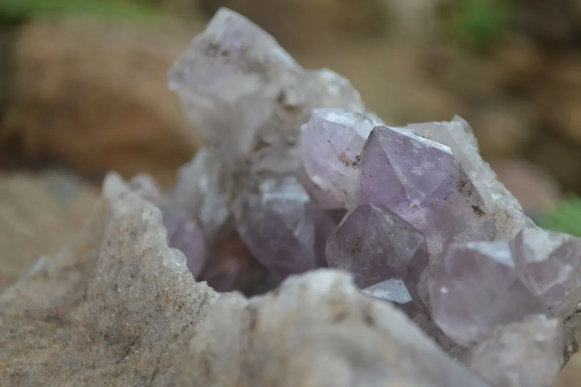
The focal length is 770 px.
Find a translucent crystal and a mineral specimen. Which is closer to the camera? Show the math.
Translucent crystal: pixel (251, 92), depth ~ 13.1 cm
Mineral specimen: pixel (423, 187), depth ~ 10.4 cm
Comparison: 10.4 < 13.1
Closer to the camera: mineral specimen
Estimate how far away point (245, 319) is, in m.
0.089
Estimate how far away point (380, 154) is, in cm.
10.5
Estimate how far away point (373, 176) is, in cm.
10.7
